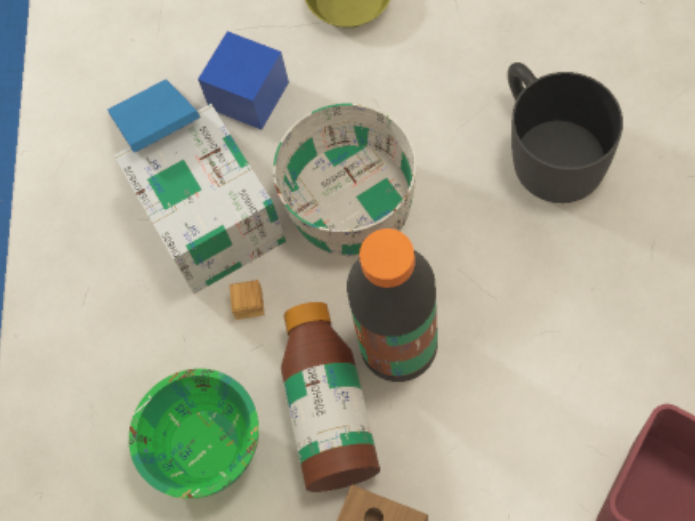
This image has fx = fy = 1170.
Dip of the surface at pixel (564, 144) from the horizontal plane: 0°
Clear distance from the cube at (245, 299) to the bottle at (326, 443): 1.9 cm
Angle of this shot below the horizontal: 68°
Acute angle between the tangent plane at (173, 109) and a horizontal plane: 44°
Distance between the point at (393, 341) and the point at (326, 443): 7.9 cm
